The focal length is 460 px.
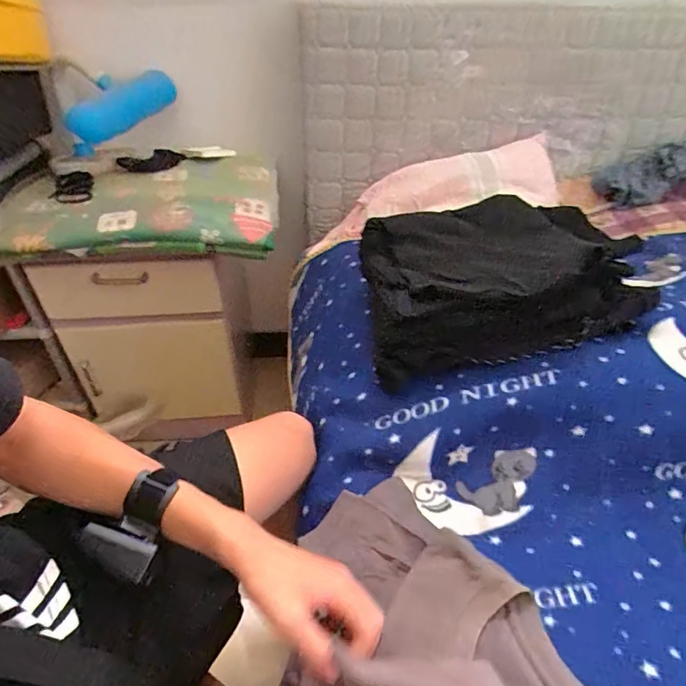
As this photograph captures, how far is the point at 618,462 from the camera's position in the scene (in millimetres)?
585

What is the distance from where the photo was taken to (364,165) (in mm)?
1122

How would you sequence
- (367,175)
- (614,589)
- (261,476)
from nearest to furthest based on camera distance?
(614,589)
(261,476)
(367,175)

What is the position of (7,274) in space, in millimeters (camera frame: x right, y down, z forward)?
(-784, -160, 1054)

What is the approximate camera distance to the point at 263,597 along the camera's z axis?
34.3 cm

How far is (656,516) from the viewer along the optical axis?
564mm

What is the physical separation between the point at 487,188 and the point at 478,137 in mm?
222

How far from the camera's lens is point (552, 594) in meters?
0.490

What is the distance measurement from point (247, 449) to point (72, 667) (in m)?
0.308

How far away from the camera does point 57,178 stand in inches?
39.89

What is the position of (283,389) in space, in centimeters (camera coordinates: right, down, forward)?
(-18.9, 14.9, 143.1)

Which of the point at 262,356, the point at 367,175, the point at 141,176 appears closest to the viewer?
the point at 141,176

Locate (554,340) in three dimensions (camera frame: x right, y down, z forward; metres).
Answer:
(0.289, -0.002, 0.637)

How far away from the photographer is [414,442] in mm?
603

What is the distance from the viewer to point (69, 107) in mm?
1077

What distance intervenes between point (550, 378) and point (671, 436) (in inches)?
6.37

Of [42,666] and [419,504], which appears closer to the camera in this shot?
[42,666]

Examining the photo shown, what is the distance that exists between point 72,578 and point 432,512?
1.311ft

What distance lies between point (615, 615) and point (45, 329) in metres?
1.237

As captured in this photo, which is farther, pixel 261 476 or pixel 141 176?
pixel 141 176

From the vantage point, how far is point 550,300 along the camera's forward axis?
625mm

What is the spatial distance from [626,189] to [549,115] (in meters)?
0.261

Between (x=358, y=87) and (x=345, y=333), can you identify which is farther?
(x=358, y=87)
